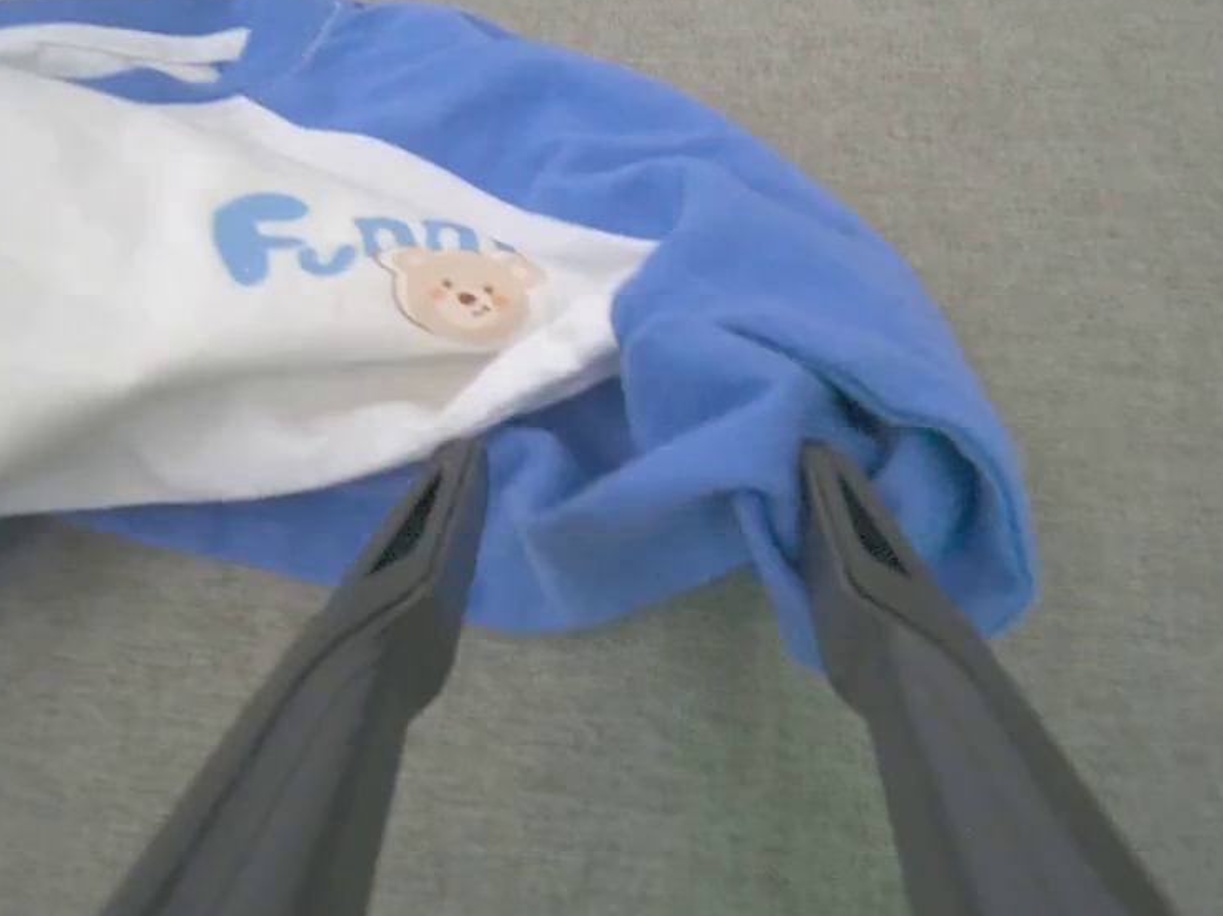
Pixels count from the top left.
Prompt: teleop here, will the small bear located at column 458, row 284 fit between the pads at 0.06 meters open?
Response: Yep.

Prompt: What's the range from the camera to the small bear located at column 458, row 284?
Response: It's about 14.8 centimeters away.

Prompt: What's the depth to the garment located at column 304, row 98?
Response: Depth: 20.1 centimeters.

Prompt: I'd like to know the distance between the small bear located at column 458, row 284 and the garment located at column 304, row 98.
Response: They're about 8.9 centimeters apart.

